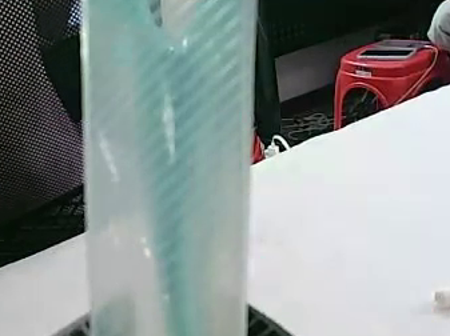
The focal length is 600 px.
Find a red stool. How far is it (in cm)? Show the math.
Position in the image: (383, 74)
Endpoints: (335, 94), (440, 51)
Span in the image = sqrt((440 - 335)**2 + (94 - 51)**2) = 113 px
Actual span ~ 36.7 cm
Depth = focal length * actual span / span in the image = 600 * 36.7 / 113 = 194.9 cm
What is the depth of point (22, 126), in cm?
72.8
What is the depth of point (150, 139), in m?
0.127
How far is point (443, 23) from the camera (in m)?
1.900
